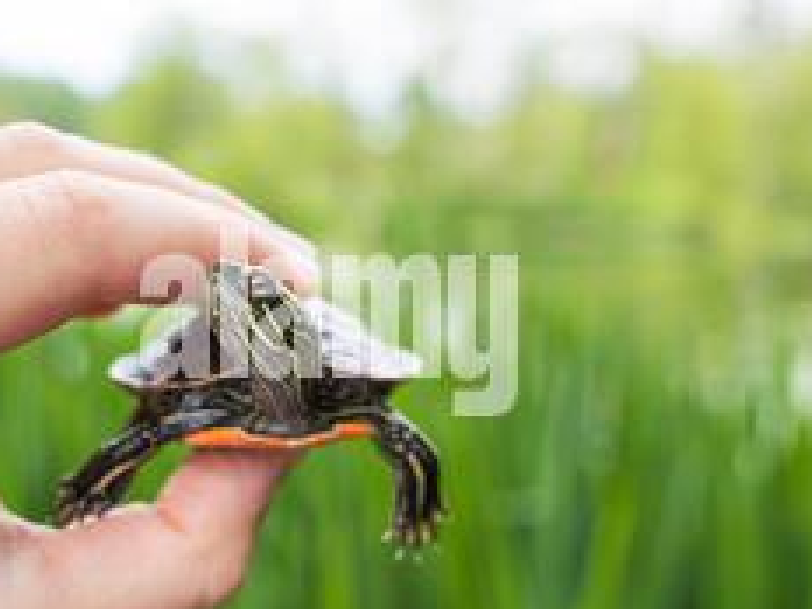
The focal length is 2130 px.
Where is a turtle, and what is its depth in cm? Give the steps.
Location: (264, 397)
Edges: (110, 376), (414, 376)
Apparent size = 414 - 110 = 304 px
Real size ~ 4.6 cm
Distance from the camera = focal length * real size / apparent size = 2130 * 4.6 / 304 = 32.2 cm
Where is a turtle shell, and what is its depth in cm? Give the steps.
Location: (201, 351)
Edges: (113, 365), (414, 355)
Apparent size = sqrt((414 - 113)**2 + (365 - 355)**2) = 301 px
Real size ~ 4.8 cm
Distance from the camera = focal length * real size / apparent size = 2130 * 4.8 / 301 = 34.0 cm
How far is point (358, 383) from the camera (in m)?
0.336
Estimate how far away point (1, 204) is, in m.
0.276
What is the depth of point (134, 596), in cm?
31.8
